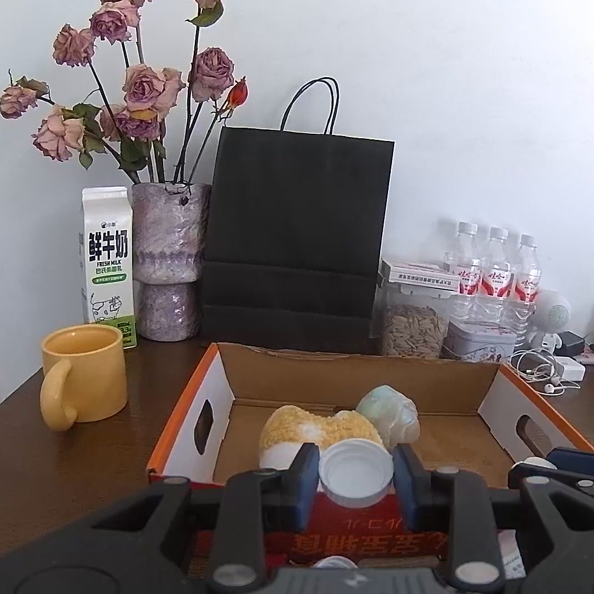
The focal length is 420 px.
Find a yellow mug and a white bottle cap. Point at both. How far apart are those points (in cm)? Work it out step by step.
Yellow mug: pixel (83, 358), depth ≈ 33.2 cm
White bottle cap: pixel (355, 468), depth ≈ 14.6 cm
Difference in the image plane ≈ 26.1 cm
Depth difference = 33.2 − 14.6 = 18.6 cm
Straight-line distance = √(difference in the image plane² + depth difference²) = √(26.1² + 18.6²) = 32.0 cm
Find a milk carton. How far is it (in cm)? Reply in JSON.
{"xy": [105, 240], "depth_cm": 46.7}
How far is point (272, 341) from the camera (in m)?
0.602
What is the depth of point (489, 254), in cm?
69.0
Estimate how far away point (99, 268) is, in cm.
47.4
